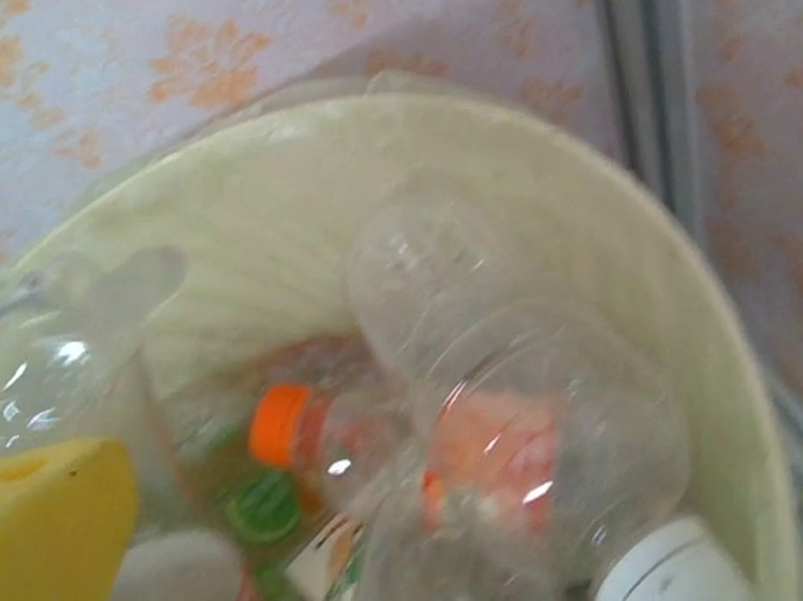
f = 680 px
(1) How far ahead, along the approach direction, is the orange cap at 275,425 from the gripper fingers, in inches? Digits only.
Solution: 4.7
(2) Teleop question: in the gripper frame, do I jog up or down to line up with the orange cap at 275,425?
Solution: down
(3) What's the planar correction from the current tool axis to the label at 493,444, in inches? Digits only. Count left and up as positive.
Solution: [-0.3, -2.7]
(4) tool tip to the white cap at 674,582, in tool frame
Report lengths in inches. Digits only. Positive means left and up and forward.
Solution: [-1.7, -2.4, 1.0]
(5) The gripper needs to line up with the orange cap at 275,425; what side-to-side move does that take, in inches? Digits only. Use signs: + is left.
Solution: 2.8
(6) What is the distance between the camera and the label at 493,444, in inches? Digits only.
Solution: 7.4
